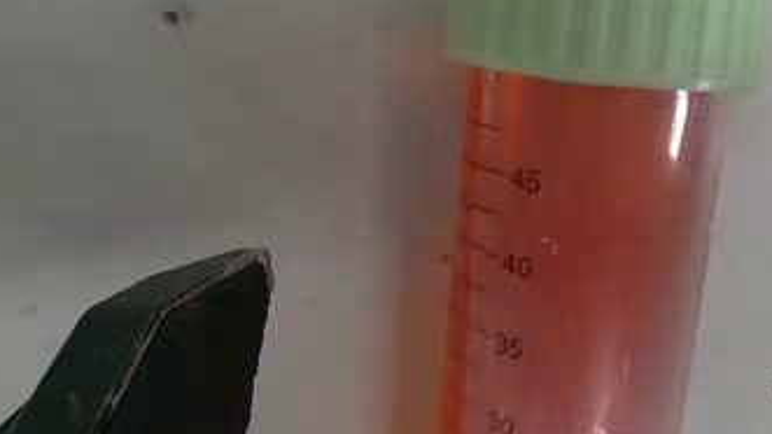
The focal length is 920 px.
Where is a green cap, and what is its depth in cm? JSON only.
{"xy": [549, 12], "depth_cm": 9.8}
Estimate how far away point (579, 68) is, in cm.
10.0
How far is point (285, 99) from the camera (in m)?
0.116
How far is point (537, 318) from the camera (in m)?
0.108
